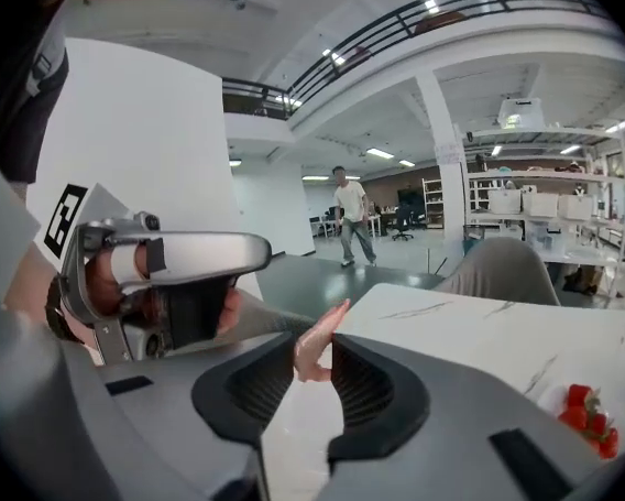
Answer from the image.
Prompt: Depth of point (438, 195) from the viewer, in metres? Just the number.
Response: 5.085

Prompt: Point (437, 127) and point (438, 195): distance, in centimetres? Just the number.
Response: 516.2

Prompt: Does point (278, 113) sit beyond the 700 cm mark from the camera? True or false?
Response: false

